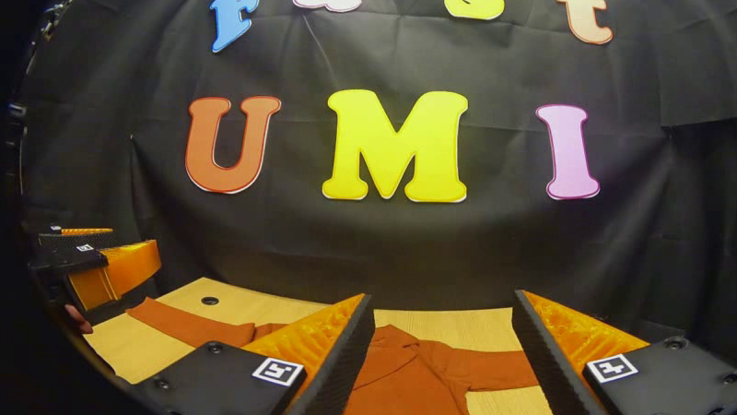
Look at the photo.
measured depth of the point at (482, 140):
699 mm.
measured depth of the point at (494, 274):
733 mm.
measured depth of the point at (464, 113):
702 mm.
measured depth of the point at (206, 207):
771 mm.
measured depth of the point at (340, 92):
728 mm.
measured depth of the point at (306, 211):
753 mm.
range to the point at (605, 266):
669 mm.
